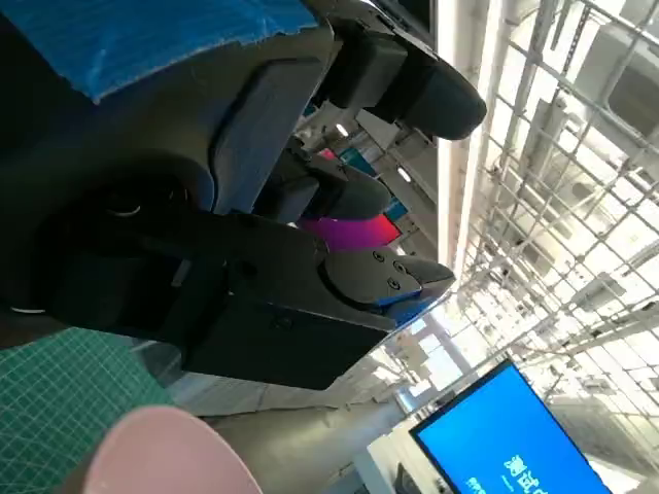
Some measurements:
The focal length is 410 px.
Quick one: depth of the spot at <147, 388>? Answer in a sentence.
The photo places the spot at <147, 388> at a depth of 456 millimetres.
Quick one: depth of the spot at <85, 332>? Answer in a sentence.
The photo places the spot at <85, 332> at a depth of 417 millimetres.
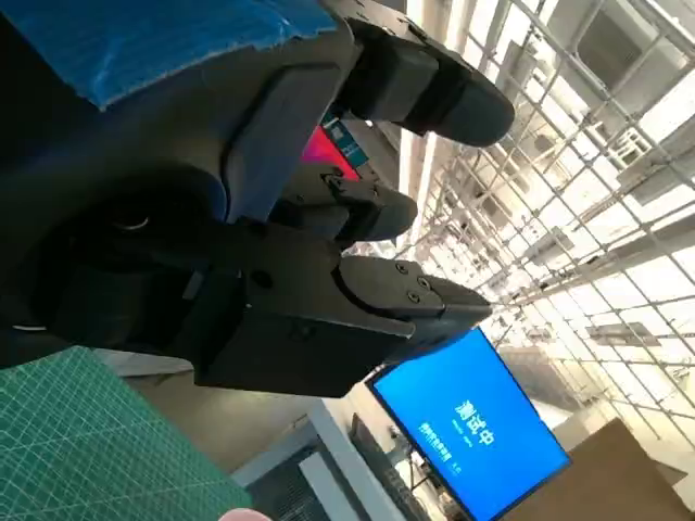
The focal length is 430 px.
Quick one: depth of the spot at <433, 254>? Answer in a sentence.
The photo places the spot at <433, 254> at a depth of 5291 millimetres.
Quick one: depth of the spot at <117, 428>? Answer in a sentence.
The photo places the spot at <117, 428> at a depth of 401 millimetres.
